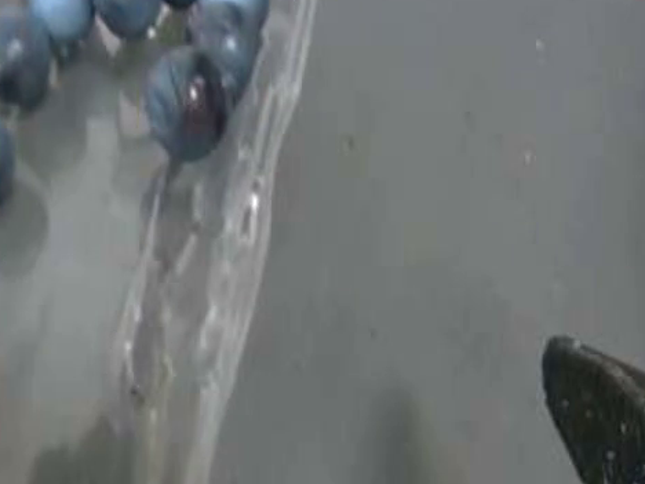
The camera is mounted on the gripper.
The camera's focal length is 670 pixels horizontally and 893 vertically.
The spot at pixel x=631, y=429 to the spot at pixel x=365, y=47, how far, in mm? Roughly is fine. 144
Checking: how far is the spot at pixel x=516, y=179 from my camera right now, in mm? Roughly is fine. 213
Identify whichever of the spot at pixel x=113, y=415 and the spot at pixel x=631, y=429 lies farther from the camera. spot at pixel x=113, y=415
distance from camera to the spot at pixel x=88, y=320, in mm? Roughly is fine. 153
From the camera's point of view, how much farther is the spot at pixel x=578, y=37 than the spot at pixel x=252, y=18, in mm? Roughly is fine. 90
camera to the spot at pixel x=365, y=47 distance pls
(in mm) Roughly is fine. 226
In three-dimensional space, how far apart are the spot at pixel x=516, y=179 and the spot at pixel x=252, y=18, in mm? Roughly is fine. 91
